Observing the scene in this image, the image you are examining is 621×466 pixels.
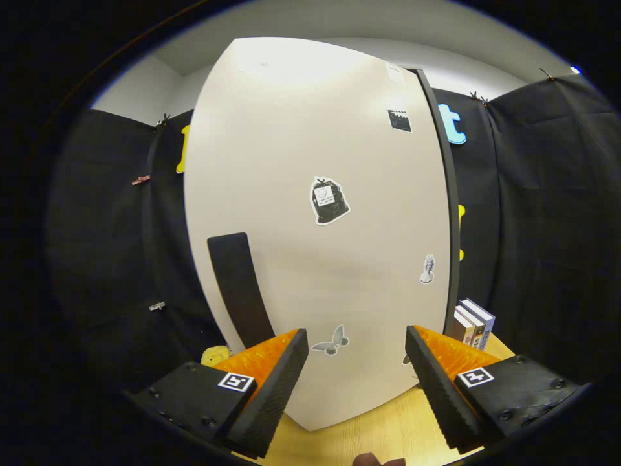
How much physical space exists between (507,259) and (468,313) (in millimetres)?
595

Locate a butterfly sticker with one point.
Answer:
[332,345]

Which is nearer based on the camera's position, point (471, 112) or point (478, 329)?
point (478, 329)

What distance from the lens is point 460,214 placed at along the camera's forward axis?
781mm

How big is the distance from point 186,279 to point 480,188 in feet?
4.721

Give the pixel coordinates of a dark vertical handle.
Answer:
(238, 287)

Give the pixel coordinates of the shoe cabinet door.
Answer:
[318, 226]

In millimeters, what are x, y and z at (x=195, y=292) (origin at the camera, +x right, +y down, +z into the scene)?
(-525, 284, 812)

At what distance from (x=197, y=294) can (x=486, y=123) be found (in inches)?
69.04

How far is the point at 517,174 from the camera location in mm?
601

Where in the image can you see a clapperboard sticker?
(400, 121)

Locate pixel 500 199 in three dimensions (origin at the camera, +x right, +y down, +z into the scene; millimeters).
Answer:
(931, -213, 734)

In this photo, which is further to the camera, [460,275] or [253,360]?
[460,275]

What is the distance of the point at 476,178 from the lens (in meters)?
0.748

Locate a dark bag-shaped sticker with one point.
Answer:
[328,201]

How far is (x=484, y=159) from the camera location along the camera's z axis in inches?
28.72

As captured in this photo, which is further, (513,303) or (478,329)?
(513,303)

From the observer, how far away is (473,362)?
0.202ft

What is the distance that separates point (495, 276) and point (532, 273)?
0.237 metres

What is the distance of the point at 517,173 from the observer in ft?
1.970

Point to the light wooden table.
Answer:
(383, 434)

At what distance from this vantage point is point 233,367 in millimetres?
85

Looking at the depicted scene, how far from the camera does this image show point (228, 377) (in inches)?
2.72
